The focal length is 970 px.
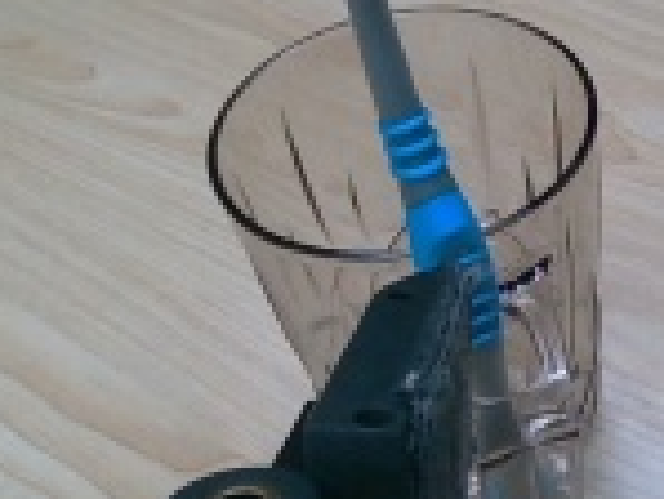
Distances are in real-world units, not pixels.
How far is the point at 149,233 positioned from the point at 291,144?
0.13 m

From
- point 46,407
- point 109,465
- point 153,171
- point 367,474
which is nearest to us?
point 367,474

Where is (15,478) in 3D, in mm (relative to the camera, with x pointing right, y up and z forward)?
(-84, -63, 288)

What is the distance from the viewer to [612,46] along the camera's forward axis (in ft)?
1.20

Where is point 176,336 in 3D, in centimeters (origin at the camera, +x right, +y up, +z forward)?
(-4.5, -2.7, 31.1)

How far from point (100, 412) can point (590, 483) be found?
143 mm

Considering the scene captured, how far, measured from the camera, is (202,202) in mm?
353

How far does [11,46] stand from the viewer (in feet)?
1.48

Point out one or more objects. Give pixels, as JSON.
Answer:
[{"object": "clear drinking glass", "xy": [327, 202]}]

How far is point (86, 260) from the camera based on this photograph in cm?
34.5

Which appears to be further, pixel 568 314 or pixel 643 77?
pixel 643 77

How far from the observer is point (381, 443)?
0.246 ft

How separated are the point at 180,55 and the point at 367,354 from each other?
349 mm

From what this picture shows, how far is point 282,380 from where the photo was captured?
0.29 m

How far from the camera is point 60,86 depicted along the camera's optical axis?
1.385ft

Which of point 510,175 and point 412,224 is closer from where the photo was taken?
point 412,224

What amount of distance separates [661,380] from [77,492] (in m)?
0.16

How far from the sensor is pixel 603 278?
286 millimetres
